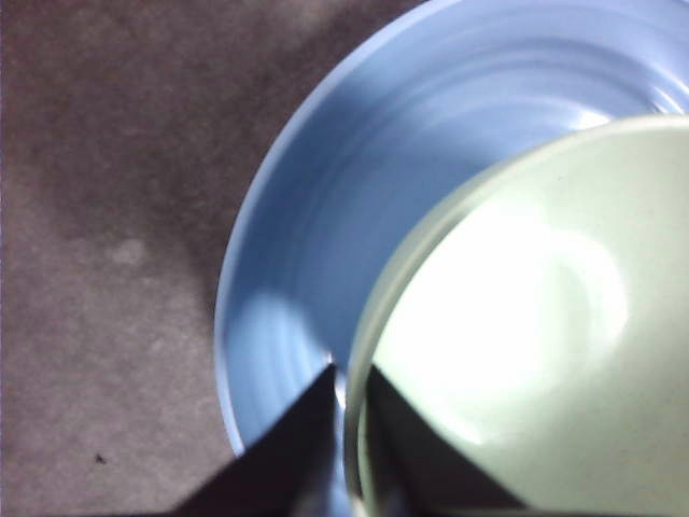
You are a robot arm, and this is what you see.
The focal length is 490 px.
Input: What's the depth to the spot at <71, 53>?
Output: about 13.2 cm
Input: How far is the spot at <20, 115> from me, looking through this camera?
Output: about 13.3 cm
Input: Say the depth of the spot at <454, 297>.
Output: about 16.3 cm
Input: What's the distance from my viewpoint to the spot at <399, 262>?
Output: about 10.7 cm
